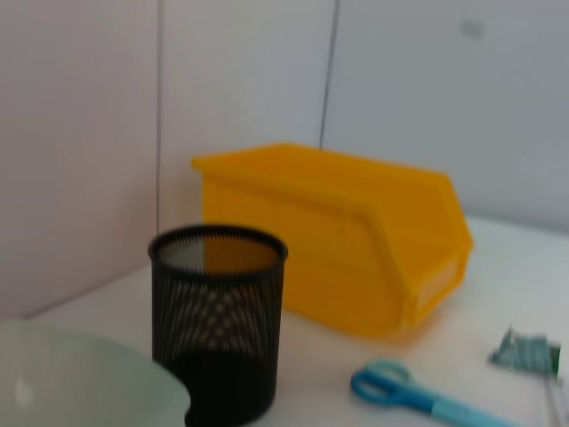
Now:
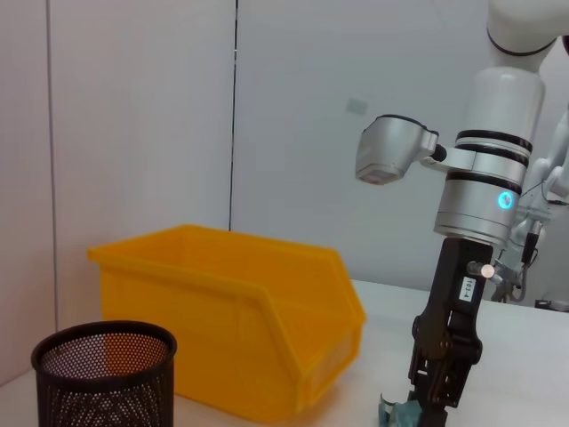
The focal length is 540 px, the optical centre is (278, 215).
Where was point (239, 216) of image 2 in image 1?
[331, 141]
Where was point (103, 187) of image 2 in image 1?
[203, 98]
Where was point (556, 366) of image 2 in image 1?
out of view
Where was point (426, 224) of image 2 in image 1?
[538, 155]
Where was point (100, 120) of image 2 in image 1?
[203, 27]
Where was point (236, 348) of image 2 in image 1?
[338, 263]
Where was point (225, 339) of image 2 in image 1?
[327, 253]
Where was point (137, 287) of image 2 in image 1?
[239, 197]
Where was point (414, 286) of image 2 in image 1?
[518, 222]
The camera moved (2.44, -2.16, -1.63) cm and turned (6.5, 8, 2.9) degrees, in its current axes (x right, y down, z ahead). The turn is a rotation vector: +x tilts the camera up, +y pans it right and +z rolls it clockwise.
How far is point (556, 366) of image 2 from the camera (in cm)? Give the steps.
Same point in image 1: out of view, so can't triangulate
Depth ~ 56.2 cm
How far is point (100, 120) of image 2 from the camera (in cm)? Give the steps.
Same point in image 1: (203, 27)
Lens distortion: small
Without the rotation = (203, 27) rotated by (-6.5, -8, -2.9) degrees = (120, 95)
Parallax in y = 95 - 120 = -25 px
Pixels from centre = 95 - 215 = -120 px
Depth = (focal length * move down - pixels from centre * move ahead) / parallax = (540 * (-2.16) - (-120) * (-1.63)) / (-25) = (-1166.4 - 195.6) / (-25) = -1362 / (-25) = 54.5 cm
